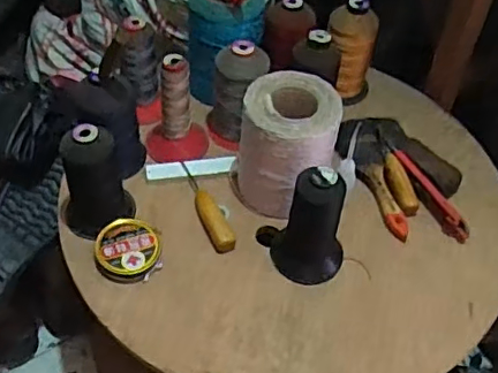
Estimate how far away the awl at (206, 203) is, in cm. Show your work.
Edges: (182, 161), (229, 252)
Real span ~ 11.9 cm
Apparent span = sqrt((229 - 182)**2 + (252 - 161)**2) = 102 px
Focal length ~ 640 px
Distance from the camera = focal length * real span / apparent span = 640 * 11.9 / 102 = 74.7 cm
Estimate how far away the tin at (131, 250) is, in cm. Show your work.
Edges: (93, 251), (161, 251)
Real span ~ 7.4 cm
Apparent span = 161 - 93 = 68 px
Distance from the camera = focal length * real span / apparent span = 640 * 7.4 / 68 = 69.6 cm
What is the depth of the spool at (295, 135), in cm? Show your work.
Edges: (286, 69), (286, 218)
Real span ~ 16.9 cm
Apparent span = 218 - 69 = 149 px
Distance from the camera = focal length * real span / apparent span = 640 * 16.9 / 149 = 72.6 cm
